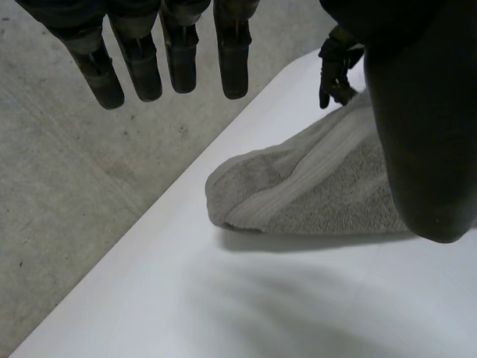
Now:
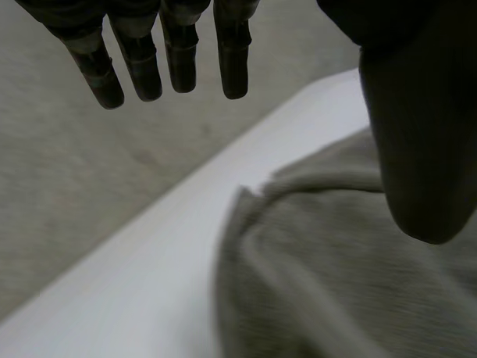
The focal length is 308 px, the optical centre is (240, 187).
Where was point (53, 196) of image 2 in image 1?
[20, 230]
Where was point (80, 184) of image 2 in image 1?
[49, 212]
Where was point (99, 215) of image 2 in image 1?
[77, 242]
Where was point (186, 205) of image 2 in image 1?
[173, 218]
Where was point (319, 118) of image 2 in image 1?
[305, 101]
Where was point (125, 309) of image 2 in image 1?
[115, 355]
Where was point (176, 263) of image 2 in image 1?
[168, 290]
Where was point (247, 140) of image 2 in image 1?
[230, 135]
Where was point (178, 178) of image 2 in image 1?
[160, 188]
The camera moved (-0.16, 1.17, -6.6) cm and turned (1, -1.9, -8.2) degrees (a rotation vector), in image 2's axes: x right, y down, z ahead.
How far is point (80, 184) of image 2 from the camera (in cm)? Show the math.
In image 1: (49, 212)
Lens distortion: small
Without the rotation = (49, 212) rotated by (-1, 1.9, 8.2) degrees = (61, 191)
Disparity in x = 61 - 80 = -19 px
Pixels from centre = 61 - 240 = -179 px
Depth = (focal length × move right - pixels from centre × move ahead) / disparity = (308 × (-0.16) - (-179) × (-6.6)) / (-19) = (-49.28 - 1181.4) / (-19) = -1230.68 / (-19) = 64.8 cm
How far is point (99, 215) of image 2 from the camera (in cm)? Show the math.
In image 1: (77, 242)
Lens distortion: small
Without the rotation = (77, 242) rotated by (-1, 1.9, 8.2) degrees = (83, 224)
Disparity in x = 83 - 99 = -16 px
Pixels from centre = 83 - 240 = -157 px
Depth = (focal length × move right - pixels from centre × move ahead) / disparity = (308 × (-0.16) - (-157) × (-6.6)) / (-16) = (-49.28 - 1036.2) / (-16) = -1085.48 / (-16) = 67.8 cm
